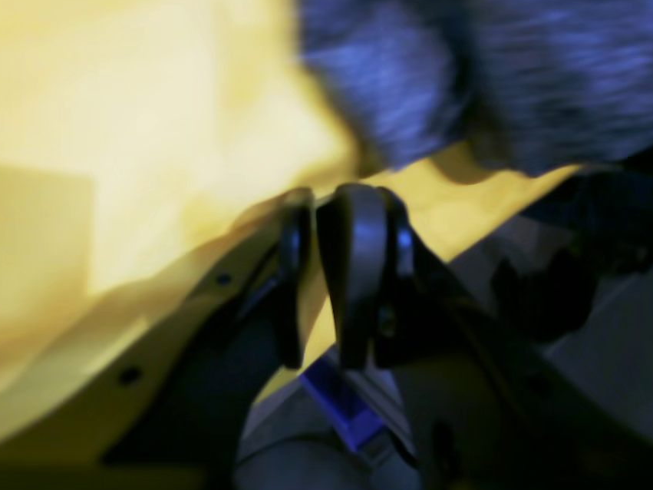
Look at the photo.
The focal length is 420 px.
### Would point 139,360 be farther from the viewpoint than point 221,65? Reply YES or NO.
NO

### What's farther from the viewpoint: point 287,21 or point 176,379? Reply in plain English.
It would be point 287,21.

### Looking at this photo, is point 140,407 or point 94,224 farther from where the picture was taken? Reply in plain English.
I think point 94,224.

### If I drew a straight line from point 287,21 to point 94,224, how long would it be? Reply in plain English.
Around 7.2 centimeters, point to point.

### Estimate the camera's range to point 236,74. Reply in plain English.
10.7 centimeters.

